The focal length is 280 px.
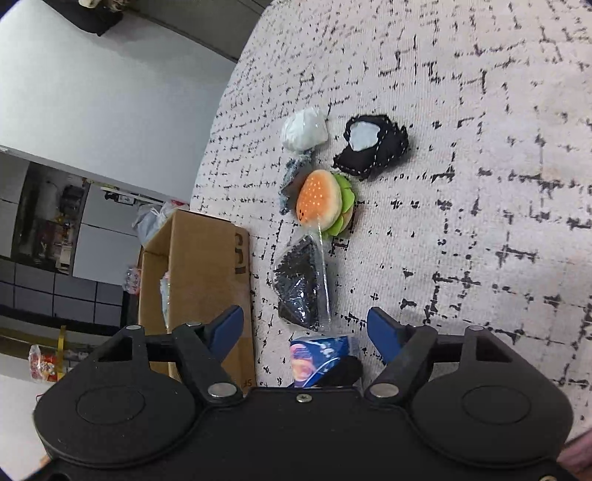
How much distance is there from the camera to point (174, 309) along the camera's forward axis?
229mm

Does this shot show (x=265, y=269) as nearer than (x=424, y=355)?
No

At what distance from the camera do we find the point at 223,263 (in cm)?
28.1

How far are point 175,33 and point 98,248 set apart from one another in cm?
184.5

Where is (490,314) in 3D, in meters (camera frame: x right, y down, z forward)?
(0.102, 0.038, 0.122)

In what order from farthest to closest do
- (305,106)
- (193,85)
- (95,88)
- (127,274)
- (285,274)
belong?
(127,274)
(193,85)
(95,88)
(305,106)
(285,274)

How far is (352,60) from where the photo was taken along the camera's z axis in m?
0.241

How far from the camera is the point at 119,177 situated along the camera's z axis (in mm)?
1081

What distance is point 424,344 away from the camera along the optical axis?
0.078 m

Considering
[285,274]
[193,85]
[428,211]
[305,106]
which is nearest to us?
[428,211]

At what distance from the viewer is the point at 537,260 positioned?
0.107m

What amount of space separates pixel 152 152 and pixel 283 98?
1.155 meters

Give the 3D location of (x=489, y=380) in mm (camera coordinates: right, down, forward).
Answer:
(46, 33, 51)

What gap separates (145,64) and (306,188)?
4.771 feet

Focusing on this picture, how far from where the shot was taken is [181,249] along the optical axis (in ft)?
0.830

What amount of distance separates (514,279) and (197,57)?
170.0 cm

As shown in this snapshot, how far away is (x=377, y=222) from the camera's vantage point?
189mm

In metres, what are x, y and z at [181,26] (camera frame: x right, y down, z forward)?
(-0.673, -1.198, 1.051)

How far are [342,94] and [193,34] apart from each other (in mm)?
1511

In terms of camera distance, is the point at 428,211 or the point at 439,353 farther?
the point at 428,211

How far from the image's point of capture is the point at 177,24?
1030mm

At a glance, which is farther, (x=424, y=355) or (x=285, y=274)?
(x=285, y=274)

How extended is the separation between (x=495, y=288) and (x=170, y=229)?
0.319 metres
